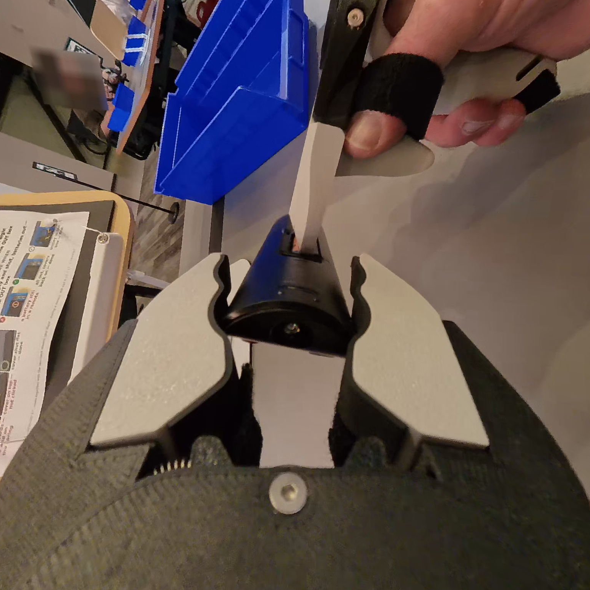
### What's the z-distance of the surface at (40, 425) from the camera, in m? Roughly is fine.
0.06 m.

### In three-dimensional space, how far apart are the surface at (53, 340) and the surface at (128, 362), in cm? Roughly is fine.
32 cm.

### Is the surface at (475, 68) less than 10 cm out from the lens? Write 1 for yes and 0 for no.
0

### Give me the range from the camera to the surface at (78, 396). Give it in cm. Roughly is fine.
7 cm.

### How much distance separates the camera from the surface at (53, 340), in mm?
319 mm.

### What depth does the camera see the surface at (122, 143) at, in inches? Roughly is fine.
88 in.

